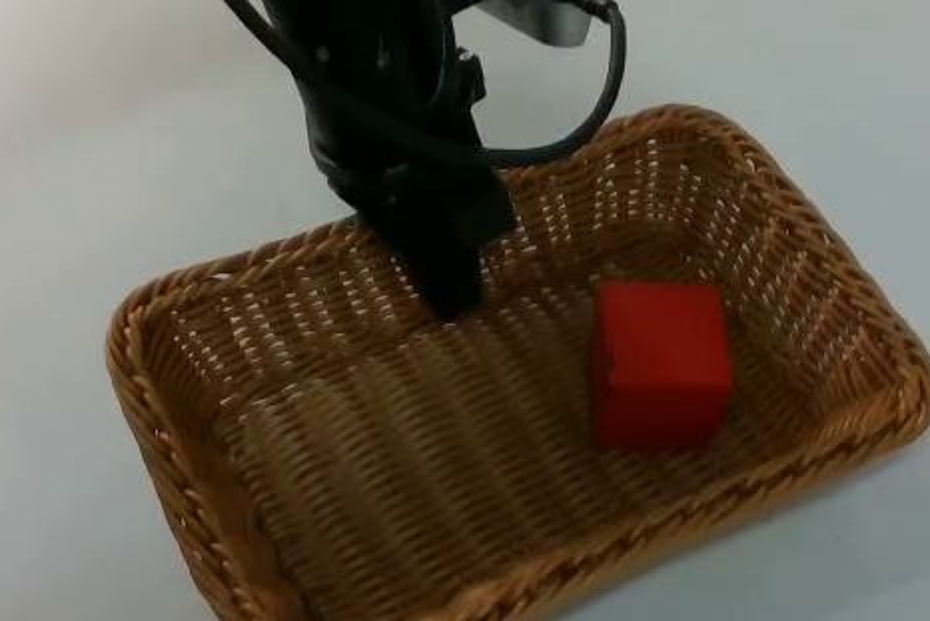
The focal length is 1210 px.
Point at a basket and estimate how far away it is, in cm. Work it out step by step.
Pixel: (390, 494)
Edge pixels: (174, 531), (835, 234)
Size in pixels = √((835 − 174)² + (531 − 234)²) = 725 px
Physical size ≈ 29.7 cm
Depth = focal length × physical size ÷ size in pixels = 1210 × 29.7 ÷ 725 = 49.6 cm
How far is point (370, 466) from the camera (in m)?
0.51
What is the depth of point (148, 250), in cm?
57.7
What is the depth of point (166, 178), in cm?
60.1
